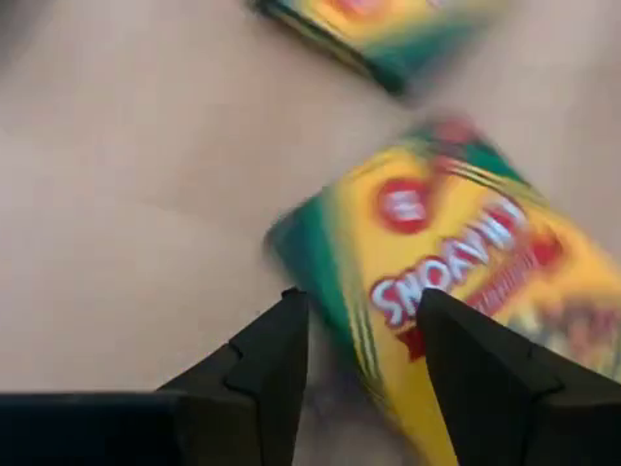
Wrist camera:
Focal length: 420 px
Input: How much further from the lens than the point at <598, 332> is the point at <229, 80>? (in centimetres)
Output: 2.9 centimeters
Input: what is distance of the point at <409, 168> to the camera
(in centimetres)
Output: 11.0 centimeters
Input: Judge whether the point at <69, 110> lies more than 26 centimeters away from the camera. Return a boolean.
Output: False
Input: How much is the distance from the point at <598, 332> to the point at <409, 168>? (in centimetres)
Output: 6.1 centimeters
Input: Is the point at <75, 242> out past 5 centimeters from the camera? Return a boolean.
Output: True
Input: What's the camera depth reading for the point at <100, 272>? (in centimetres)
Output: 11.4 centimeters
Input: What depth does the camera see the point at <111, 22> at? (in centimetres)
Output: 13.4 centimeters
